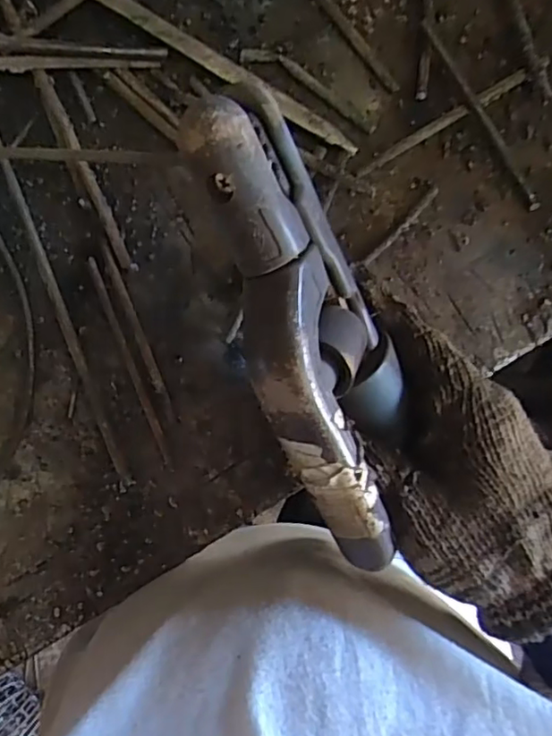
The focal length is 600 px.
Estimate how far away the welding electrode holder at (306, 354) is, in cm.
21.7
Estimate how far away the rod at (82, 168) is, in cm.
30.3
